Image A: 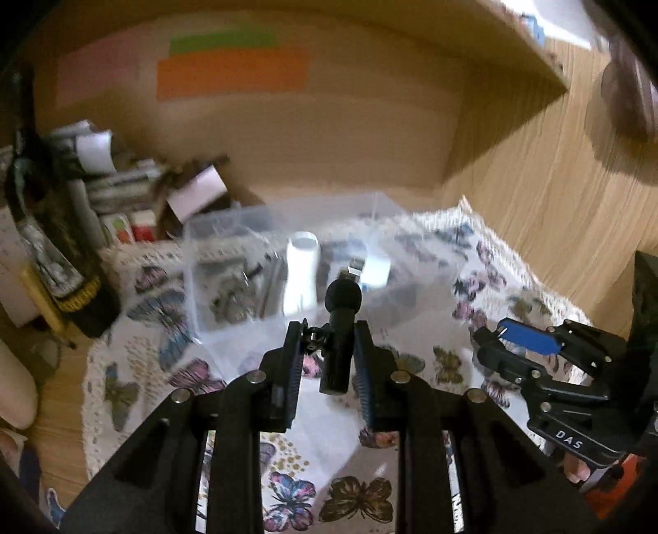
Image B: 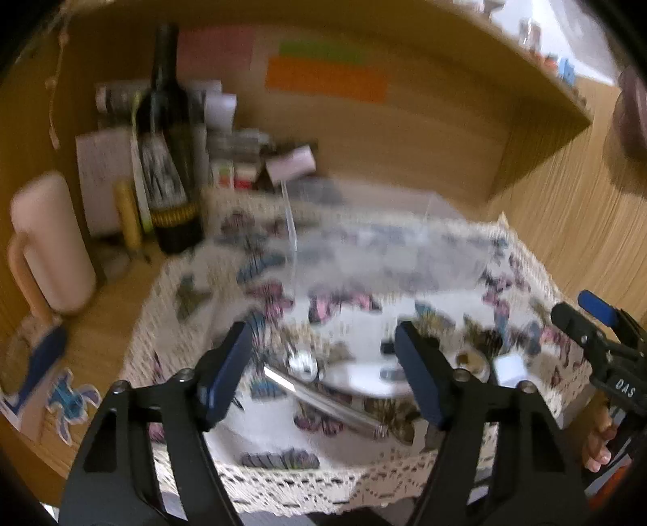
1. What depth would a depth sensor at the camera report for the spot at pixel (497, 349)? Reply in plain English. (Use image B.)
The camera depth at the spot at pixel (497, 349) is 8.0 inches.
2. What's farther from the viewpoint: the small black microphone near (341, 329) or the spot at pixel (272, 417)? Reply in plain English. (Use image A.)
Ranking the small black microphone near (341, 329) and the spot at pixel (272, 417) by depth, the farther comes out as the small black microphone near (341, 329).
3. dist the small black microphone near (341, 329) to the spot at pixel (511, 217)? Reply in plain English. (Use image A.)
Between the small black microphone near (341, 329) and the spot at pixel (511, 217), the distance is 15.7 inches.
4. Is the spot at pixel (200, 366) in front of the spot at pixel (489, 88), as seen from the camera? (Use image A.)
Yes
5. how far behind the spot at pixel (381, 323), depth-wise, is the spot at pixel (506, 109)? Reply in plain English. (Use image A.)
Relative to the camera, the spot at pixel (506, 109) is deeper than the spot at pixel (381, 323) by 2.0 inches.
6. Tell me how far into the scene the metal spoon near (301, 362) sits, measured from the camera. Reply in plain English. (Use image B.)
From the lens, the metal spoon near (301, 362) is about 7.3 inches away.
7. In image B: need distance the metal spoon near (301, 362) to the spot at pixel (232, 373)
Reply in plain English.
distance from the metal spoon near (301, 362) to the spot at pixel (232, 373) is roughly 4.4 inches
